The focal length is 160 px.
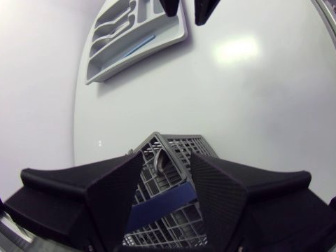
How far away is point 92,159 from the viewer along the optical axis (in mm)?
510

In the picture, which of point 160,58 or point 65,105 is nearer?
point 160,58

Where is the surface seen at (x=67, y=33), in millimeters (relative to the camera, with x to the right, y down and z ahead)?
(-524, -471, 597)

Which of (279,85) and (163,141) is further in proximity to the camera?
(279,85)

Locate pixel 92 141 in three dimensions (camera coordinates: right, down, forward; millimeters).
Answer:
(-265, 59, 510)

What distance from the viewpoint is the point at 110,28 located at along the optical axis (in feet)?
1.49

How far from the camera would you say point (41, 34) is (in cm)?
48.0

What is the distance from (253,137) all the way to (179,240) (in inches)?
6.85

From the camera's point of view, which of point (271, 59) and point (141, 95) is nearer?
point (271, 59)

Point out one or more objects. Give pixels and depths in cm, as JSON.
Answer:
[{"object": "blue handle", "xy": [159, 207], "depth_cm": 10.5}, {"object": "cutlery basket", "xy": [182, 146], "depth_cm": 19.2}]

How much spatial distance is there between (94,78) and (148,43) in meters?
0.19

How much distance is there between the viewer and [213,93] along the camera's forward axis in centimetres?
25.8

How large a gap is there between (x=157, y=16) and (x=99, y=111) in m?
0.34

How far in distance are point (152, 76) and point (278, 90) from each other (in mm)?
260

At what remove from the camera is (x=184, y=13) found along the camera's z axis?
0.30 m

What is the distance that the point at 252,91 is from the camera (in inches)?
8.56

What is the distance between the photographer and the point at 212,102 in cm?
25.9

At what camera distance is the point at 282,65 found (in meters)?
0.18
